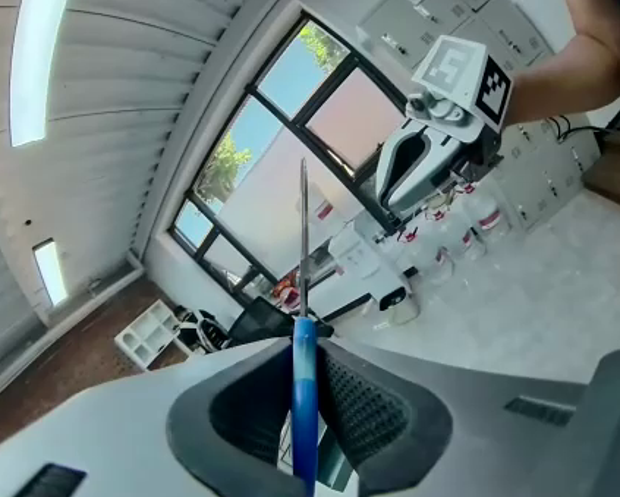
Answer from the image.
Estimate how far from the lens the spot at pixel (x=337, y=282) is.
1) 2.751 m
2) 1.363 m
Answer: 1
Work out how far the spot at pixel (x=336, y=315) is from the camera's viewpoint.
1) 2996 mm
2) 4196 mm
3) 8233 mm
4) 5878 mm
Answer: 1
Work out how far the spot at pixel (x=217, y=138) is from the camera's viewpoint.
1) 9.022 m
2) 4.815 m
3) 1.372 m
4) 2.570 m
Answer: 4
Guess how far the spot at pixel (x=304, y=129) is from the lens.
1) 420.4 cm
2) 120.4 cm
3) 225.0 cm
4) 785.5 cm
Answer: 3
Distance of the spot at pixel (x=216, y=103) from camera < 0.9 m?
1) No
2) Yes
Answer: 1
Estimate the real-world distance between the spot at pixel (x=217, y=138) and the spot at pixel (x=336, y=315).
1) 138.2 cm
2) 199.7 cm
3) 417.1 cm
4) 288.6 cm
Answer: 4
